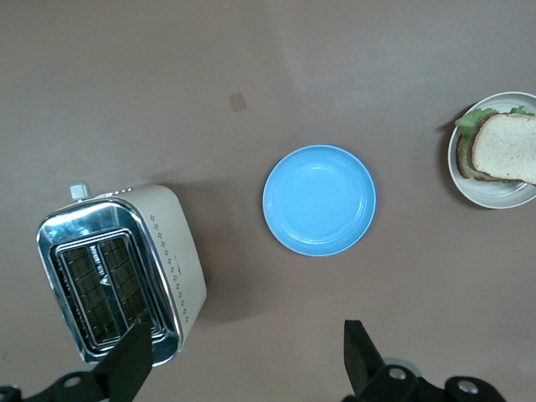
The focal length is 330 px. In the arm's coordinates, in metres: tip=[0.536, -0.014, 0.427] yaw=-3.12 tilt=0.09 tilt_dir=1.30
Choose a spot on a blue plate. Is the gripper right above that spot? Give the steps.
Blue plate: pixel (319, 197)
Spot straight below the gripper: (271, 197)
Offset right in the picture ≈ 0.087 m
Offset up in the picture ≈ -0.002 m
Picture right, in the arm's axes = (cos(yaw), sin(yaw)) = (cos(-3.12), sin(-3.12)) = (-1.000, -0.022)
Picture up, in the arm's axes = (-sin(yaw), cos(yaw)) = (0.022, -1.000)
Move = offset right · picture right + offset up · picture up = 0.087 · (-1.000, -0.022) + (-0.002) · (0.022, -1.000) = (-0.087, 0.000) m
Target = tip + move = (0.536, -0.014) + (-0.087, 0.000) = (0.449, -0.014) m
Distance to move = √((-0.087)² + 0.000²) = 0.087 m
Lined up (within 0.02 m)? 0.087 ≥ 0.02, so no
